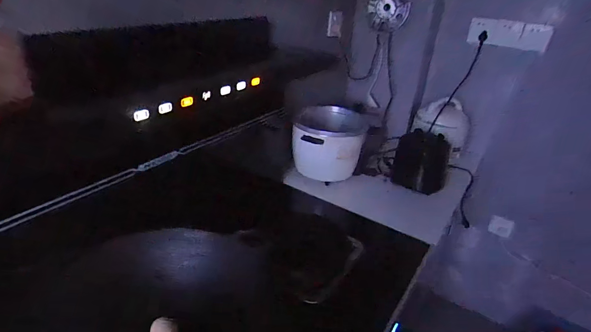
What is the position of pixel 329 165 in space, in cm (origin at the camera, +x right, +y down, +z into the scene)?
(11.9, -0.2, 121.7)

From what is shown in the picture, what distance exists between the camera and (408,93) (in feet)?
4.703

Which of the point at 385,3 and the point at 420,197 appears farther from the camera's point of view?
the point at 385,3

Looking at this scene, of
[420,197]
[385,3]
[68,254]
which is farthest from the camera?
[385,3]

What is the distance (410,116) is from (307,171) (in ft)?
1.815

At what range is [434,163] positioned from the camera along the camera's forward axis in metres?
1.223

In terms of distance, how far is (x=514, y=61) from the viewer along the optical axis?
4.719ft

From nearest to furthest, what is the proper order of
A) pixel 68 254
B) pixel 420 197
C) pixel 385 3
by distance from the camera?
pixel 68 254 < pixel 420 197 < pixel 385 3

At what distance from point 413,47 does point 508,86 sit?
49.2cm

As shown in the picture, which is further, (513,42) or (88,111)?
(513,42)

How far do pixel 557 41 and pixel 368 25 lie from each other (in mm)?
667

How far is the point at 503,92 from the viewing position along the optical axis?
155.8 cm

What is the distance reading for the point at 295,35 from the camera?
1.492m

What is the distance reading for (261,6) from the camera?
4.462 ft

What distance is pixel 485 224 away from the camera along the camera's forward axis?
1.717 m

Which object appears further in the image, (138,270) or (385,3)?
(385,3)

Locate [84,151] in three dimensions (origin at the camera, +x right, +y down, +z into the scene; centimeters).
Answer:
(-42.6, -3.0, 70.5)

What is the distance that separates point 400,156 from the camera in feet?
4.213

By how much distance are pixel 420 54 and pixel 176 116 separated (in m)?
1.004

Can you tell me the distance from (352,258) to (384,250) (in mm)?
238

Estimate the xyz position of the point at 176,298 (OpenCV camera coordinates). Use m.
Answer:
(-0.229, 0.255, 0.670)

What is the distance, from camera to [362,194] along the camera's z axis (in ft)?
4.001

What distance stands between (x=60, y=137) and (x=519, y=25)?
4.805 feet
